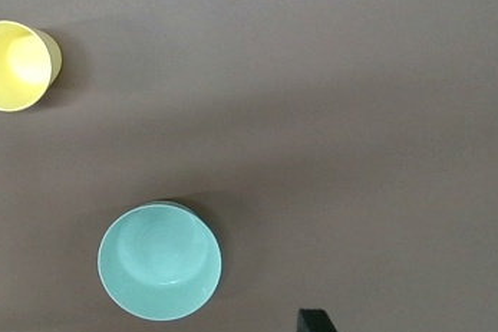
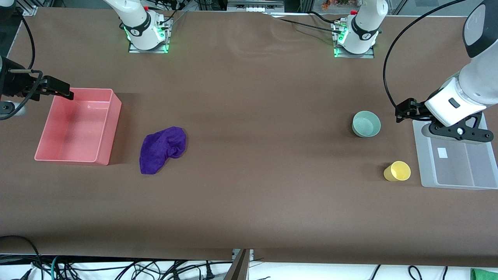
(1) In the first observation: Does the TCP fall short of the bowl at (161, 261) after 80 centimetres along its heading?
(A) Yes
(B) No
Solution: (B) No
